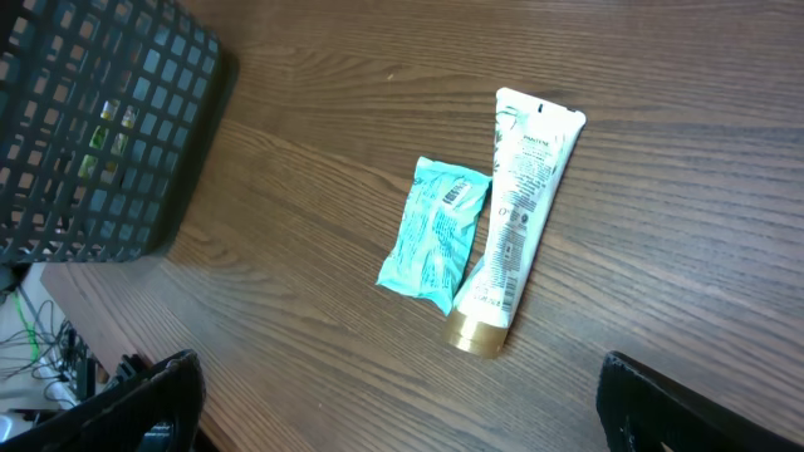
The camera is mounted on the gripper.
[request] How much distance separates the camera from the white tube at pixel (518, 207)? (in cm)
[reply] Roughly 30.8 cm.
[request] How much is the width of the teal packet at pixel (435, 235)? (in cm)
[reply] Roughly 6.6 cm.
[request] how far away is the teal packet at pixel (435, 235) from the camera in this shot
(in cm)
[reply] Roughly 35.2 cm.
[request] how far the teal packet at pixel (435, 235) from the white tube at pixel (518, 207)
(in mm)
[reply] Roughly 76 mm.
